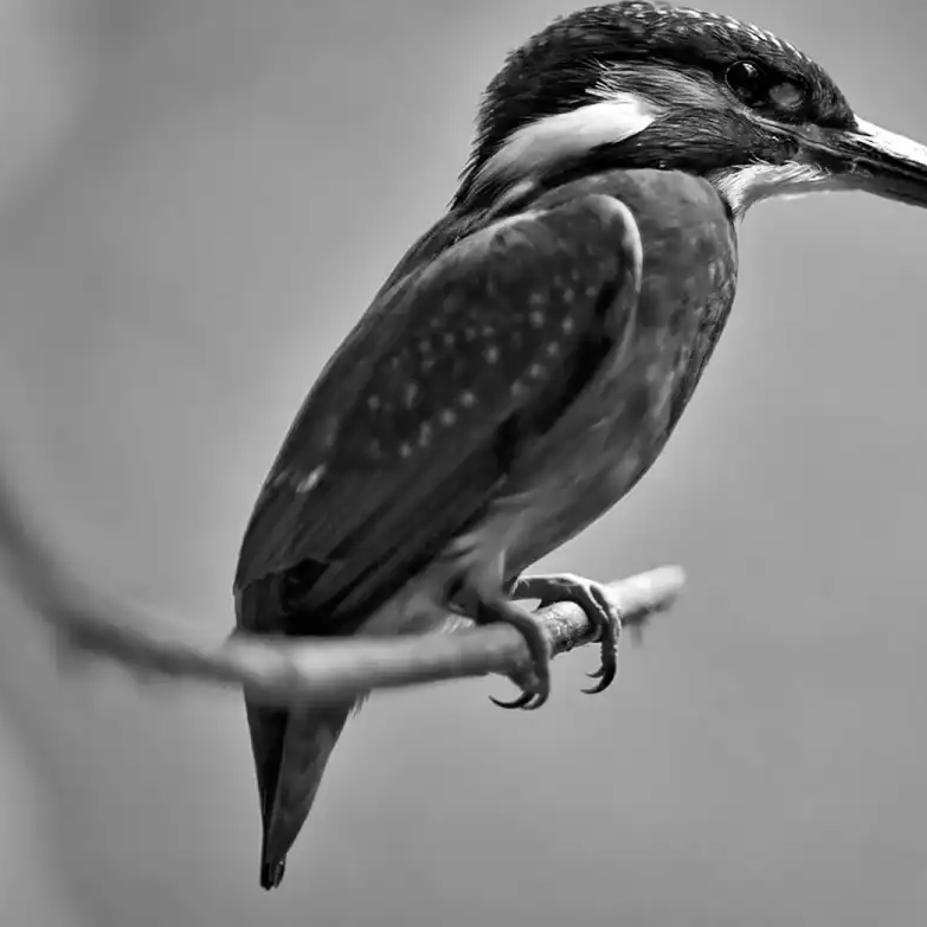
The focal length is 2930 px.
Estimate depth: the kingfisher @ column 551, row 343. [centimetres]
=> 37.0
i need the depth for the spot at column 503, row 282
[centimetres]
=> 37.2
Work out how far the spot at column 570, row 58 is from the camera's viewpoint. [centimetres]
=> 40.0
What is the distance between the camera and the spot at column 657, row 245, in centimetres?
=> 37.7
What's the depth of the spot at column 400, row 338 in this frame, in centimetres?
=> 36.8
